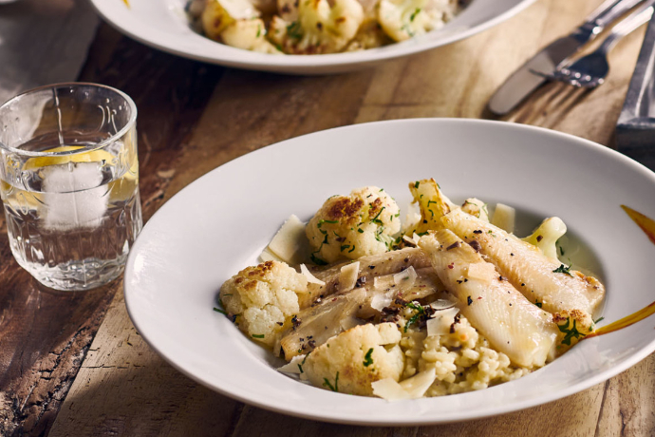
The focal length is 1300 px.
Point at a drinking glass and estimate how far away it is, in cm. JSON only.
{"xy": [68, 181], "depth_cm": 66.0}
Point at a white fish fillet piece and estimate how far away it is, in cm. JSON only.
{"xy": [493, 302], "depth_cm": 58.3}
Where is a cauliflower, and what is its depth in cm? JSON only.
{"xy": [357, 359], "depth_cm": 55.8}
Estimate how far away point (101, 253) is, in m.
0.68
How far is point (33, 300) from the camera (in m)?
0.69
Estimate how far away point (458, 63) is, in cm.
91.0
